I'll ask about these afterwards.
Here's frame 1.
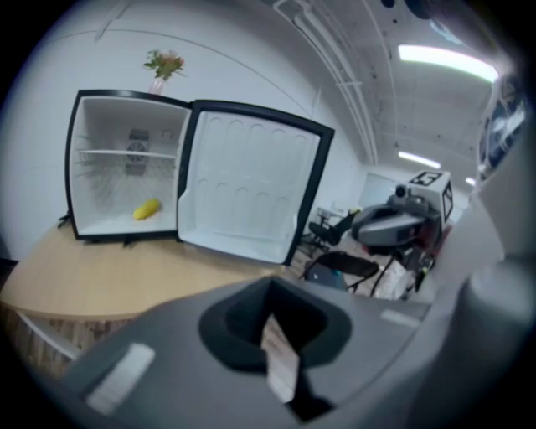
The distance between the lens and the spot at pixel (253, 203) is 0.36 metres.
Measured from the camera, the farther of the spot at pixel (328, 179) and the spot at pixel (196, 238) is the spot at pixel (328, 179).
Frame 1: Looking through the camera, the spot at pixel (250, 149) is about 0.32 metres away.
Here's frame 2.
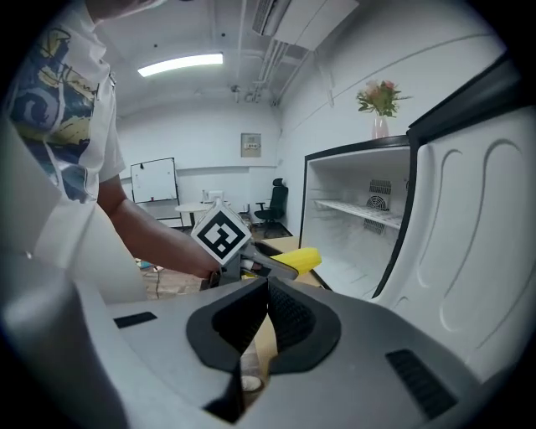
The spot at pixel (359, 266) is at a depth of 0.44 metres.
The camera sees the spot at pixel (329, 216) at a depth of 0.54 metres.
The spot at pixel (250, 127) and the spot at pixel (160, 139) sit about 2.06 metres from each other.
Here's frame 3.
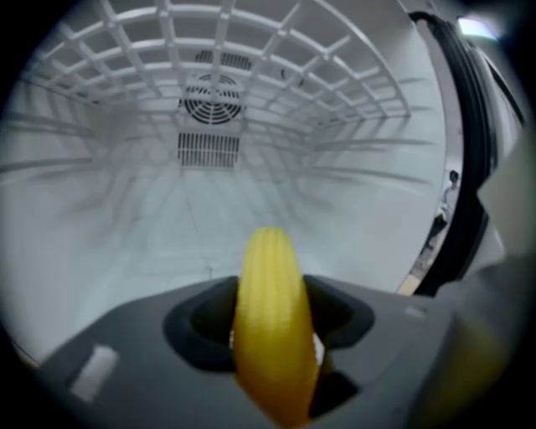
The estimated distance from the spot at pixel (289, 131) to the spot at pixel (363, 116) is 0.12 metres.
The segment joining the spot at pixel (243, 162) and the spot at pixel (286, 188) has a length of 0.09 metres.
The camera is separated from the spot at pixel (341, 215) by 0.17 metres.
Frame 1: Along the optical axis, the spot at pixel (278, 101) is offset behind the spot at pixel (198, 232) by 0.82 metres.
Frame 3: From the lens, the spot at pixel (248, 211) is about 0.21 metres away.
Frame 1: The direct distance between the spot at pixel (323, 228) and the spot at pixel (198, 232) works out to 2.12 metres.
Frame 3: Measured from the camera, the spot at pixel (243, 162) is 0.18 metres away.
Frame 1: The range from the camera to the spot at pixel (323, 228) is 2.12 metres.
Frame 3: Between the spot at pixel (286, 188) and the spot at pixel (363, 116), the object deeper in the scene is the spot at pixel (286, 188).
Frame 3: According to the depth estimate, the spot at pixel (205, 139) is 0.15 metres from the camera.
